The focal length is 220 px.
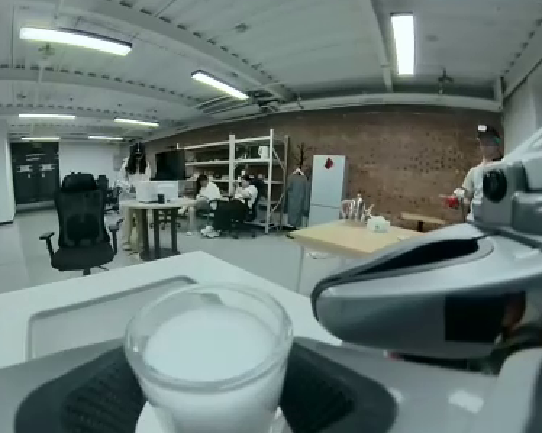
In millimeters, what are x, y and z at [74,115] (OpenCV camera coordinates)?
(-3076, -1795, 2509)

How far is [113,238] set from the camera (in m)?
1.140

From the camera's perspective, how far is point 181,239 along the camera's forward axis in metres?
2.506

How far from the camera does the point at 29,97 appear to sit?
6.126ft

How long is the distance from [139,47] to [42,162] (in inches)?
145.01

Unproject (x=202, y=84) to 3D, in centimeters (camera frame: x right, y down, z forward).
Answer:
(-89.7, -192.8, 281.1)

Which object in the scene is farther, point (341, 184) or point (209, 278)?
point (341, 184)

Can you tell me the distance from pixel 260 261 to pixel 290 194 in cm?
118.6

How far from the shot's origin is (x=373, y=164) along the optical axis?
290.3cm

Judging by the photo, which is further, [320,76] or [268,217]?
[268,217]

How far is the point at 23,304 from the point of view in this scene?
0.665 ft

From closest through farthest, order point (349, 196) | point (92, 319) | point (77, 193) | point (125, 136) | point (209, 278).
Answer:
point (92, 319) < point (209, 278) < point (77, 193) < point (349, 196) < point (125, 136)

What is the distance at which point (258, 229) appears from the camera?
11.020 feet

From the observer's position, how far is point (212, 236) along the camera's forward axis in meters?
2.739

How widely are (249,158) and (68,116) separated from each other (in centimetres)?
308.0

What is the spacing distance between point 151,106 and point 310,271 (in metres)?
3.867

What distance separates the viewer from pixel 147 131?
13.527 ft

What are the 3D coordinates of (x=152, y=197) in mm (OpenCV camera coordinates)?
(-1011, -180, 1706)

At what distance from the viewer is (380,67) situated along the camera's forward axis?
217.4 cm

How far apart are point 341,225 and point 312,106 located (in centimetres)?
235.7

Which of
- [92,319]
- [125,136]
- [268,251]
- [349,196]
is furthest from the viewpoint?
[125,136]

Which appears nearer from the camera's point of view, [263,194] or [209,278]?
[209,278]

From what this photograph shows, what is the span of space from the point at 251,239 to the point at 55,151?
14.954 feet
